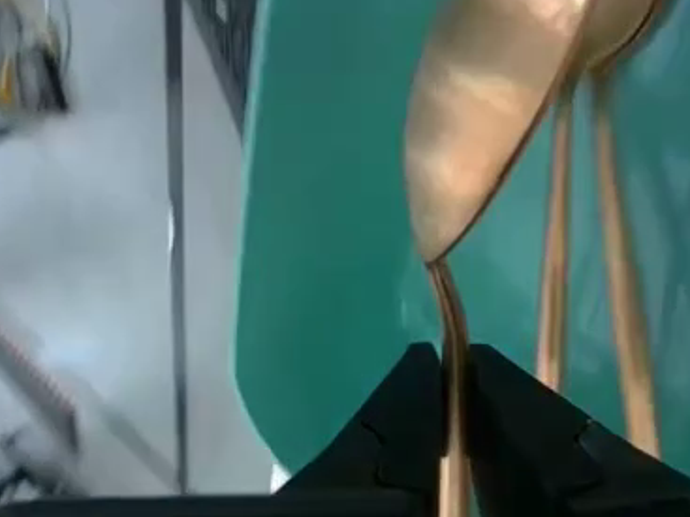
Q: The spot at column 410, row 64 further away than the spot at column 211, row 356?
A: No
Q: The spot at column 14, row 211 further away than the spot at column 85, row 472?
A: No
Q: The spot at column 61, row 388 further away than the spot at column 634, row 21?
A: Yes
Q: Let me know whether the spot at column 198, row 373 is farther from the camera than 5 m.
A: No
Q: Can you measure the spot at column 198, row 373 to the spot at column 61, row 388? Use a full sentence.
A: The spot at column 198, row 373 and the spot at column 61, row 388 sit about 1.39 m from each other.
